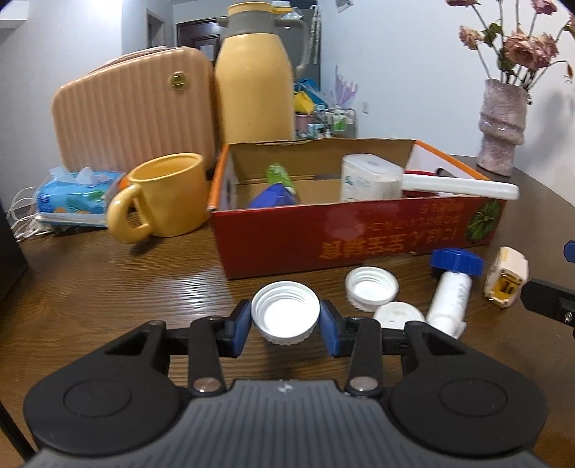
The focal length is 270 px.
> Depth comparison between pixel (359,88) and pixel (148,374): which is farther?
pixel (359,88)
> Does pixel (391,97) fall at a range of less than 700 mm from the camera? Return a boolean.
False
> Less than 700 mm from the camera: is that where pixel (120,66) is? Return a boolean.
True
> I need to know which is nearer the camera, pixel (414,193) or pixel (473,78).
pixel (414,193)
